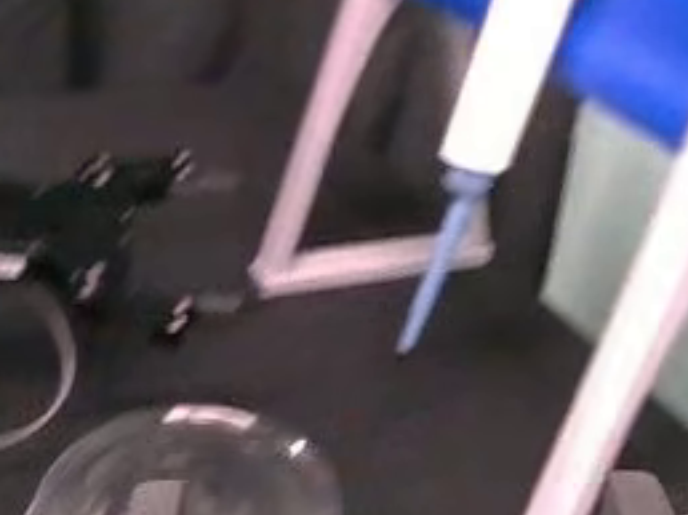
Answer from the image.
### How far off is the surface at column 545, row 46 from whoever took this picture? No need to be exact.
0.44 m

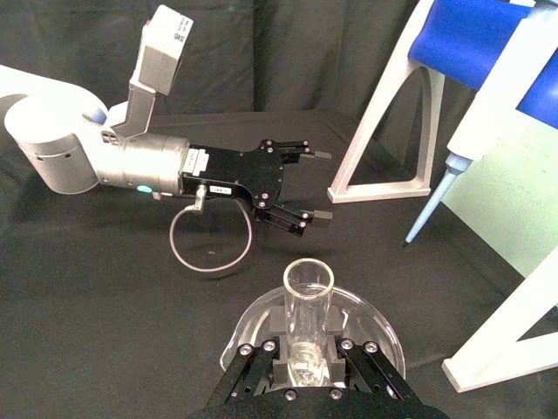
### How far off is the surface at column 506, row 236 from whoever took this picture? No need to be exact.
0.75 m

